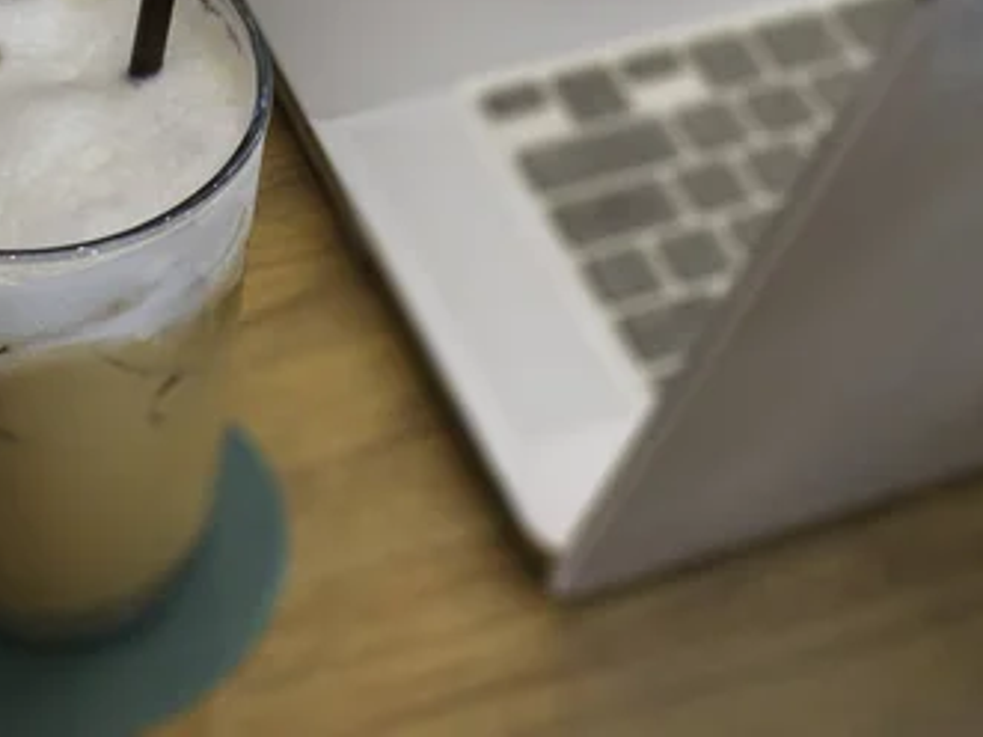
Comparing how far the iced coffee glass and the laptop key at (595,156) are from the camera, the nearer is the iced coffee glass.
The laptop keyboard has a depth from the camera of 66.6 centimetres.
